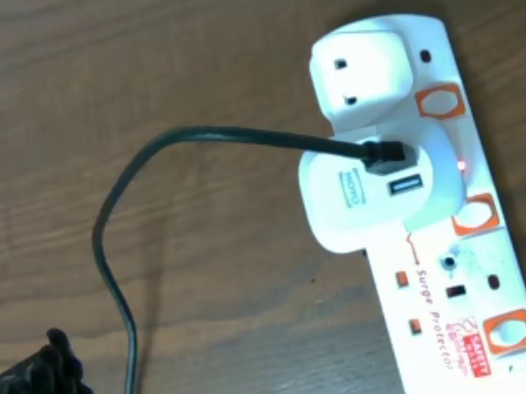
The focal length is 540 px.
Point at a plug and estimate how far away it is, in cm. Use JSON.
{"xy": [362, 201], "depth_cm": 23.0}
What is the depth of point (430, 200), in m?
0.224
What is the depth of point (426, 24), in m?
0.265
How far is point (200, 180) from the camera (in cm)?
31.4
